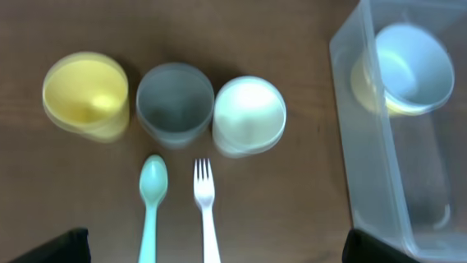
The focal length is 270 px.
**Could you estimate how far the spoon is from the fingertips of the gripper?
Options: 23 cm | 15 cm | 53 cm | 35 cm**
23 cm

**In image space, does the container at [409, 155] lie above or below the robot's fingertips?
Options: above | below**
above

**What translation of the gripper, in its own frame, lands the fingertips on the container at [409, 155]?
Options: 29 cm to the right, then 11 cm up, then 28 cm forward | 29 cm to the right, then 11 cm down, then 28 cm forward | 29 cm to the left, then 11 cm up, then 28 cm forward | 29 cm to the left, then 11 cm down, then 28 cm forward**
29 cm to the right, then 11 cm down, then 28 cm forward

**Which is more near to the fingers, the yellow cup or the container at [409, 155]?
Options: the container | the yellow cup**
the yellow cup

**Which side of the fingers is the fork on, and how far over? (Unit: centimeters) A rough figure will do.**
1 cm to the left

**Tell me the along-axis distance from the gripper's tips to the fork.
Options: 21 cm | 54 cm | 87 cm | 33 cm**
21 cm

